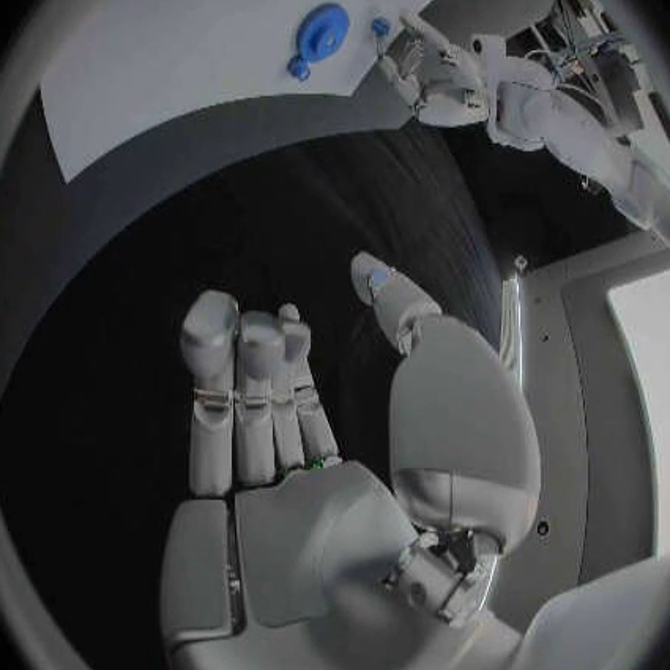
From where the camera is, is the spot at pixel (243, 128) the more distant one compared to the spot at pixel (185, 147)?
(1) No
(2) Yes
=> 2
From where the camera is, is the spot at pixel (191, 148) the more distant one compared to the spot at pixel (330, 106)?
(1) Yes
(2) No
=> 2
From where the camera is, is the spot at pixel (230, 144) the more distant one compared to the spot at pixel (167, 175)?
(1) No
(2) Yes
=> 2
dist the spot at pixel (330, 106) to the spot at pixel (191, 148)?
(1) 147 millimeters
(2) 246 millimeters
=> 2
